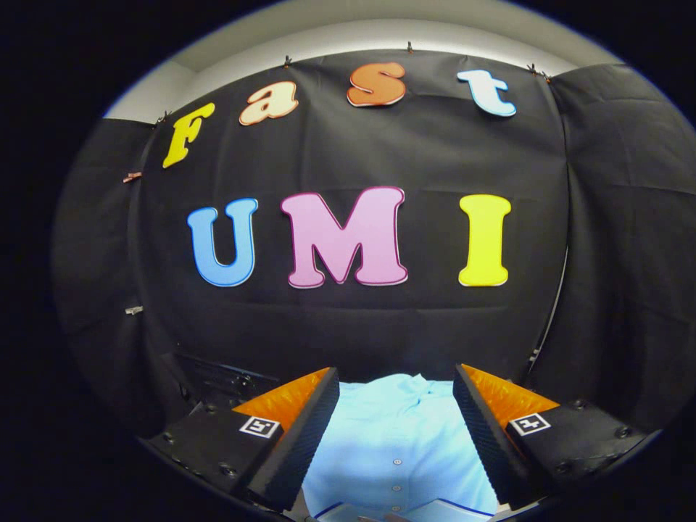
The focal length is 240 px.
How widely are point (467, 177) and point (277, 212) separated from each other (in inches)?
22.38

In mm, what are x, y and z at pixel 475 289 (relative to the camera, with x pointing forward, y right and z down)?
(610, 364, 94)

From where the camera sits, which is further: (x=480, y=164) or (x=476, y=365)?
(x=476, y=365)

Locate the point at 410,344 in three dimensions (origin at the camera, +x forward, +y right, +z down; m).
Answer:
(0.658, 0.181, 0.288)

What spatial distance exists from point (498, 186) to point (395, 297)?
0.491m

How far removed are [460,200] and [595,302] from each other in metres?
0.583

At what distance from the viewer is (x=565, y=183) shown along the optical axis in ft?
1.681

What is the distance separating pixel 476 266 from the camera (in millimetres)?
603

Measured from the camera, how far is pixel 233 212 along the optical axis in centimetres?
71.1

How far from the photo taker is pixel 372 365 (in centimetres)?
68.5

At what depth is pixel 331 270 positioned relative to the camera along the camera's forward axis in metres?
0.676

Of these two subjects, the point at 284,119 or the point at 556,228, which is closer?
the point at 556,228

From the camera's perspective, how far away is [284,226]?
686 mm

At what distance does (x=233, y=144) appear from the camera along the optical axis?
0.691 m

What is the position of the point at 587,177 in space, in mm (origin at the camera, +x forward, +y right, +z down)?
(438, 780, -357)

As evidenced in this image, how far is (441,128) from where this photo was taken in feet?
1.886

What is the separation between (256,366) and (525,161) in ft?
4.088

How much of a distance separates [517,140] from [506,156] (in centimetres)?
10.0

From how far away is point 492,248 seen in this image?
1.933 ft

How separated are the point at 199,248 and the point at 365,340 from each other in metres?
0.689

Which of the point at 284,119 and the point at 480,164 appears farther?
the point at 284,119
